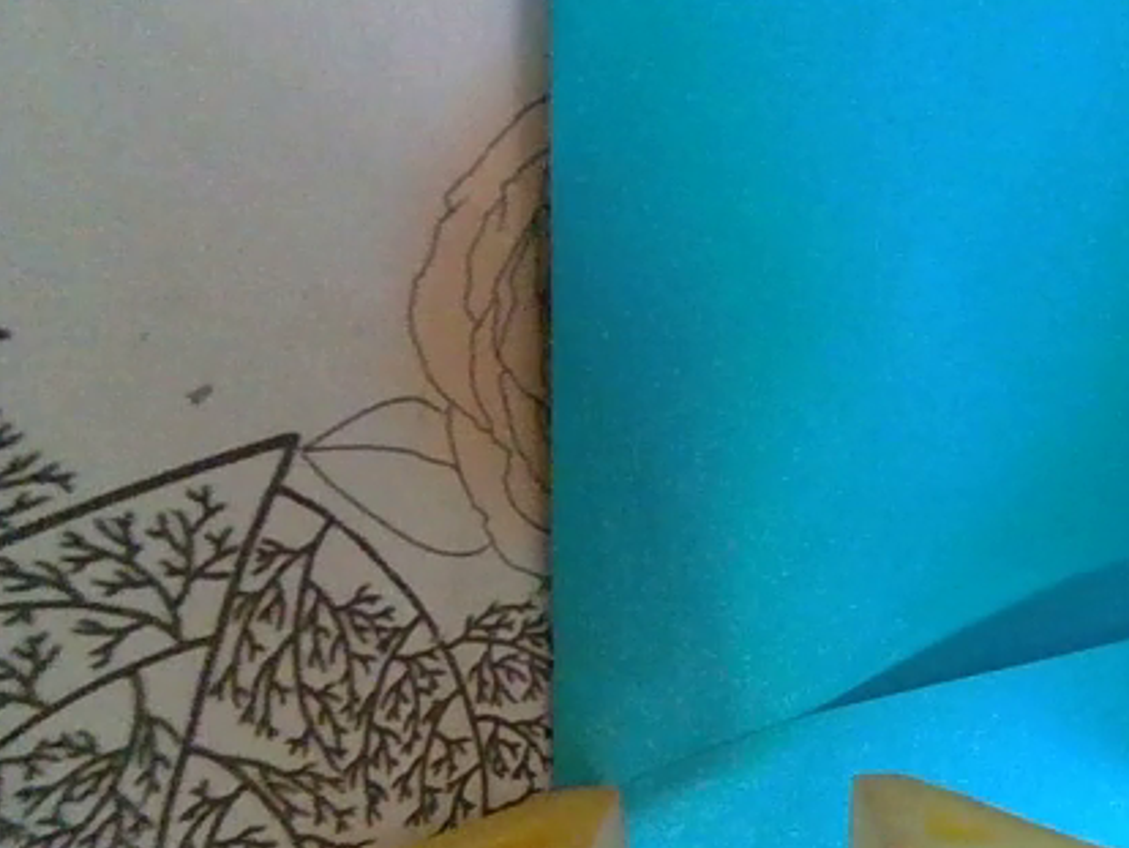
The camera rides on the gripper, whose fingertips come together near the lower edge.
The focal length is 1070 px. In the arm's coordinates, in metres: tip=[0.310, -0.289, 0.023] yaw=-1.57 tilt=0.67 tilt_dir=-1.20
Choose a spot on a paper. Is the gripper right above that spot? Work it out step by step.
Paper: at (925, 279)
Where the gripper would land: (699, 804)
Gap right in the image ≈ 0.027 m
Gap up in the image ≈ 0.046 m
Image right, in the arm's axes = (cos(yaw), sin(yaw)) = (cos(-1.57), sin(-1.57)) = (0.001, -1.000)
Image up, in the arm's axes = (-sin(yaw), cos(yaw)) = (1.000, 0.001)
Move = gap right × image right + gap up × image up = 0.027 × (0.001, -1.000) + 0.046 × (1.000, 0.001) = (0.046, -0.027) m
New position = tip + move = (0.310, -0.289) + (0.046, -0.027) = (0.356, -0.316) m
Distance to move = √(0.046² + (-0.027)²) = 0.053 m
Lined up (within 0.02 m)? 0.053 ≥ 0.02, so no
